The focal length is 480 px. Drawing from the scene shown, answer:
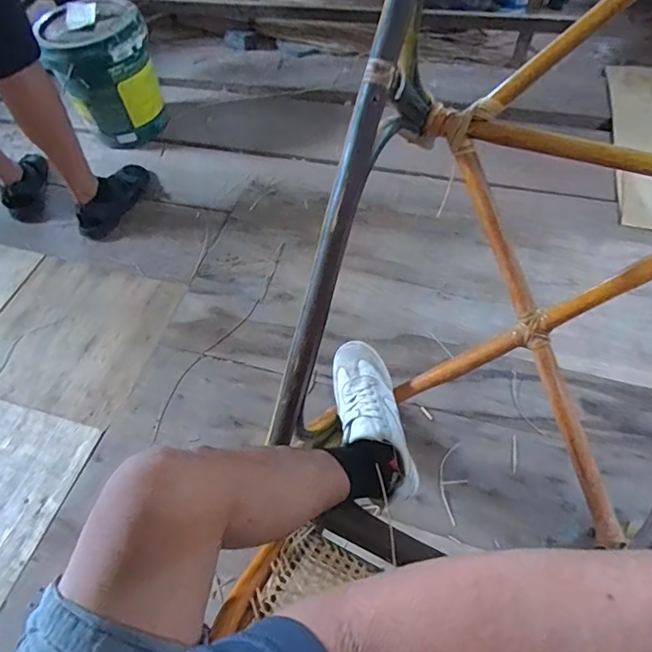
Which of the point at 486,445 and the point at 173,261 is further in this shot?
the point at 173,261

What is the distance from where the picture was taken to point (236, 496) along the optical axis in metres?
0.488

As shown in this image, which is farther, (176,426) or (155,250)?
(155,250)

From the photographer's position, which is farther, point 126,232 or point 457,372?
point 126,232

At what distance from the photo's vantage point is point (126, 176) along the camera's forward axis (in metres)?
1.384

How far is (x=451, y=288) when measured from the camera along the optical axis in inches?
44.88

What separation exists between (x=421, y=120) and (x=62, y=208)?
110.1cm

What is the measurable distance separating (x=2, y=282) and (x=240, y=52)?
1.221m

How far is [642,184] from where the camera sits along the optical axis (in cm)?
125.5

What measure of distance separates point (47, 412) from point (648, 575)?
108.1 cm

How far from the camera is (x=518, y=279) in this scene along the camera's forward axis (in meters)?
0.695

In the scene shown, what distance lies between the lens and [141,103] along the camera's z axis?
1.437 m

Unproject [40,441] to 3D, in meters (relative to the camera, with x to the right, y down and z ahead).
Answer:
(-0.578, 0.233, 0.970)

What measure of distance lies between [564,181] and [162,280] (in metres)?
1.095

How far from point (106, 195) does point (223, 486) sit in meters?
1.122

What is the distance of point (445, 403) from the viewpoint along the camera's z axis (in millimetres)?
981

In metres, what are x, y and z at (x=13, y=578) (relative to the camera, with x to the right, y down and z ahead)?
(-0.546, 0.442, 0.845)

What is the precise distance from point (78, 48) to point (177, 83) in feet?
1.579

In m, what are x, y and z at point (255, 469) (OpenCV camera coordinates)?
(-0.078, 0.158, 0.532)

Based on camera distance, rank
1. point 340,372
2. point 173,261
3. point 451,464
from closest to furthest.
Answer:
point 340,372 → point 451,464 → point 173,261

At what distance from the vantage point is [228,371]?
1034 millimetres

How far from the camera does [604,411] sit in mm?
932

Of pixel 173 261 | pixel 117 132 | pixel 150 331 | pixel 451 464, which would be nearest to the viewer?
pixel 451 464
